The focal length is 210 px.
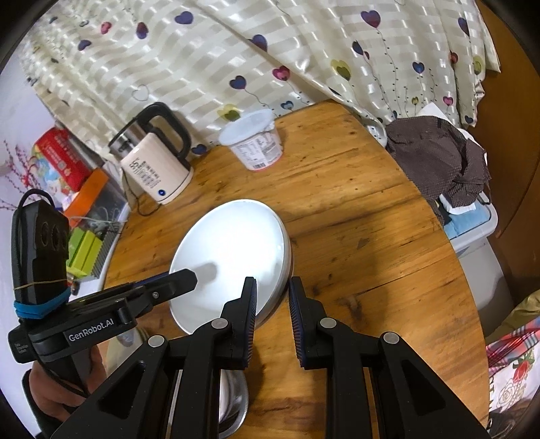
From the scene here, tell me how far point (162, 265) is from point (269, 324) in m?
0.27

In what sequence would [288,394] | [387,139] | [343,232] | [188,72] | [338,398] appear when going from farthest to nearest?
[387,139]
[188,72]
[343,232]
[288,394]
[338,398]

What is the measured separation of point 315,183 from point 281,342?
0.770 ft

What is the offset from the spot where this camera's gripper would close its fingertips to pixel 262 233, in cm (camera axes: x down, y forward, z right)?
(-3.3, 3.7, -0.7)

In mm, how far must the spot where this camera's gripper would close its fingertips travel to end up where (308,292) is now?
111

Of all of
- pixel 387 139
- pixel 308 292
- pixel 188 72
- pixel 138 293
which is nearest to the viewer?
pixel 138 293

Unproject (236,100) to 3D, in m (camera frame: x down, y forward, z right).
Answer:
(-0.381, 0.523, -0.099)

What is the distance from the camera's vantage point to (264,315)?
122 mm

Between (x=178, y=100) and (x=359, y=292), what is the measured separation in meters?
0.61

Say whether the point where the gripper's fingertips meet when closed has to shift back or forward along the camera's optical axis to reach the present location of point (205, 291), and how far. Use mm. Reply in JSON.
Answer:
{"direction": "forward", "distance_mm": 44}

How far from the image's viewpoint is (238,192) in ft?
1.28

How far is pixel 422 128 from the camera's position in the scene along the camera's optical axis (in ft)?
1.44

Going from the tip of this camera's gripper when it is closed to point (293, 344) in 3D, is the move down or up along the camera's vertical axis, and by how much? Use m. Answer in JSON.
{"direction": "down", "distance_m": 0.087}

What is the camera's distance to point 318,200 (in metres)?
0.29

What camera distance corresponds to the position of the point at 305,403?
15.3 centimetres

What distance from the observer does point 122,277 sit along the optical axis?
432 millimetres

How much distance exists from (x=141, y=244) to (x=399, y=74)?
940 millimetres

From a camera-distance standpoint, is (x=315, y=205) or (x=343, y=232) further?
(x=315, y=205)

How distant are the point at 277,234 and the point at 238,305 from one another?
67 mm

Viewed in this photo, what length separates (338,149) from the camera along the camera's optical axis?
34.1cm

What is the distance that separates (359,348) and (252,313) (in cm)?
5.0

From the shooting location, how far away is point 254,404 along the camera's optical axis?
0.17 meters

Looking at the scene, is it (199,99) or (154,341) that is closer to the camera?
(154,341)

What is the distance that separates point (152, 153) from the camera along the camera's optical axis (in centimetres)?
42.4

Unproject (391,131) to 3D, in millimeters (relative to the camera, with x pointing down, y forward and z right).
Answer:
(-307, 518, 382)

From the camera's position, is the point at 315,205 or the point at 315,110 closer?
the point at 315,205

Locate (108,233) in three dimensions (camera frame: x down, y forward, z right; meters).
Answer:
(0.017, 0.592, -0.587)
